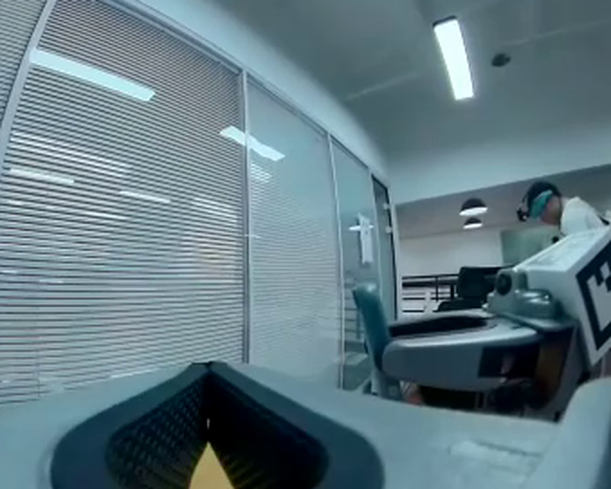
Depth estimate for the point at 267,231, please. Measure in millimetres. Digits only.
1507
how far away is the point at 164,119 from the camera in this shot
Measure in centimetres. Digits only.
98.2
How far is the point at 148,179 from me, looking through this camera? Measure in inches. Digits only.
35.5
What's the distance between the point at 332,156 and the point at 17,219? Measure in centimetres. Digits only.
232.3
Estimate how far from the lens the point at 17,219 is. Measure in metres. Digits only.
0.490
